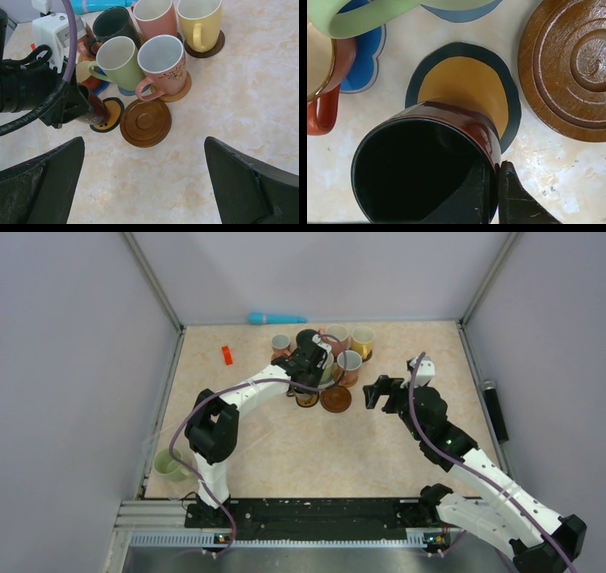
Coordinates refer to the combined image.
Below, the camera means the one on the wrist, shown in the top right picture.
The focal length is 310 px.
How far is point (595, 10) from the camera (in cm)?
19.4
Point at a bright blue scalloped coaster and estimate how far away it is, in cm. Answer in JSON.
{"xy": [368, 51], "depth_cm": 21.0}
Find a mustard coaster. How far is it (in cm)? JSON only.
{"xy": [468, 83], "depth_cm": 21.6}
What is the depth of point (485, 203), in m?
0.094
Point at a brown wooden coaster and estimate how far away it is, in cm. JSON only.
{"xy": [602, 58], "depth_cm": 20.5}
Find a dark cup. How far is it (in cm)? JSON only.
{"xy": [414, 172], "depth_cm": 17.4}
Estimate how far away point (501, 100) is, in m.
0.218
